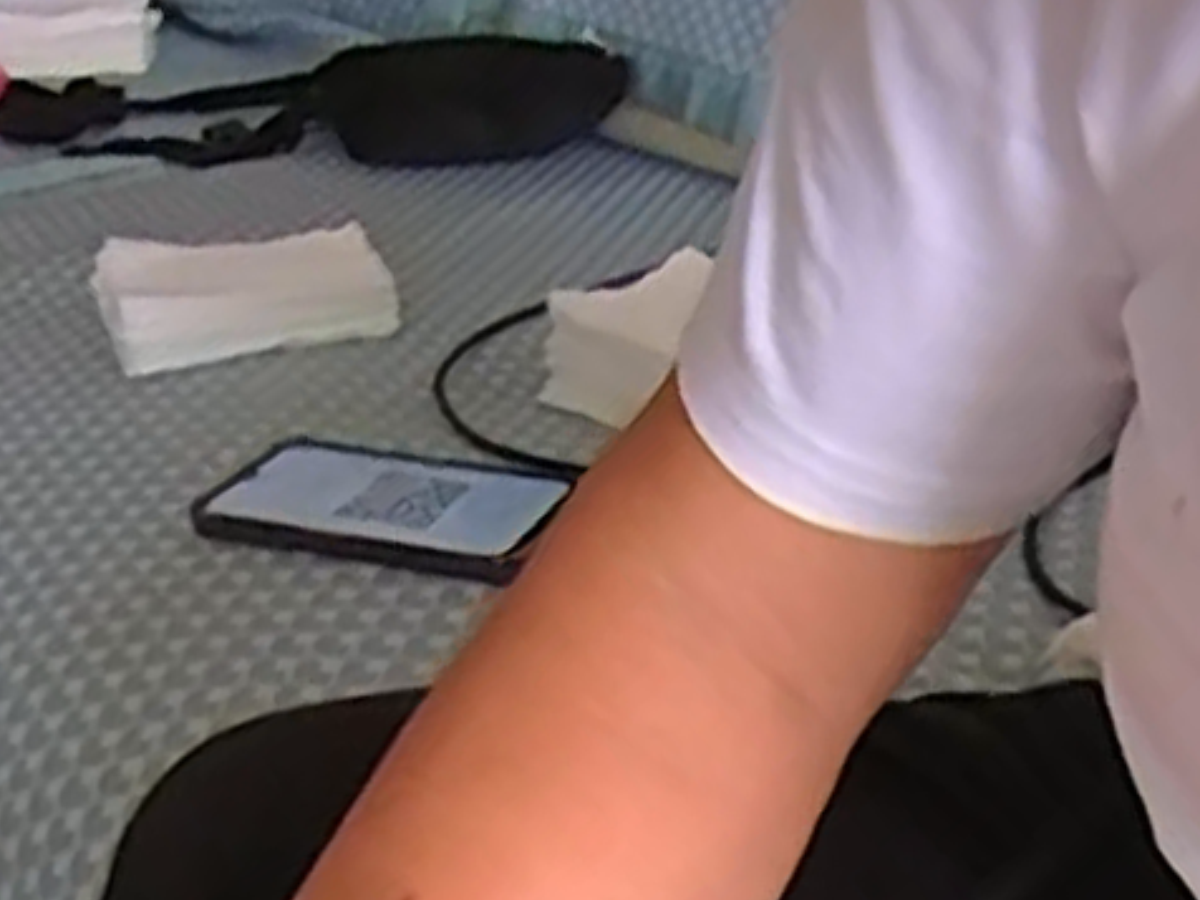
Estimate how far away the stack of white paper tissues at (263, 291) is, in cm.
89.1
